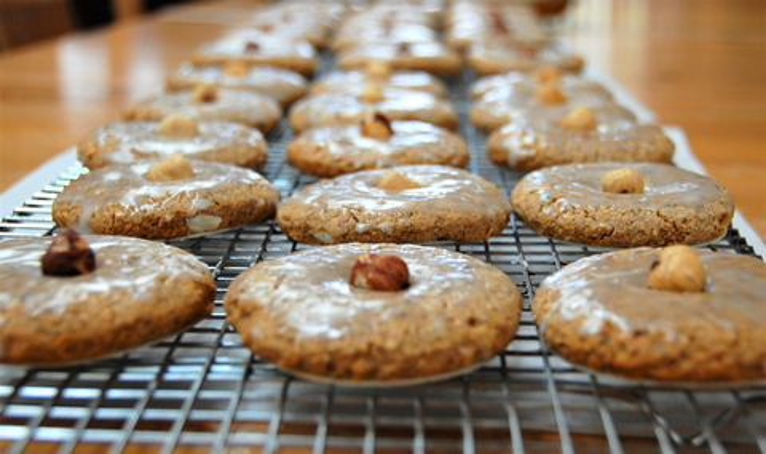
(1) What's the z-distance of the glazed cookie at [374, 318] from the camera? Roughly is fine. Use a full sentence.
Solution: The camera is separated from the glazed cookie at [374, 318] by 26 cm.
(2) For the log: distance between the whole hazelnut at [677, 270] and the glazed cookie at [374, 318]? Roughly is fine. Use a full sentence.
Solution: The distance from the whole hazelnut at [677, 270] to the glazed cookie at [374, 318] is 8 cm.
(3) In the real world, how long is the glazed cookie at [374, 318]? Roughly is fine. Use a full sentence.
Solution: At full length, the glazed cookie at [374, 318] measures close to 7 cm.
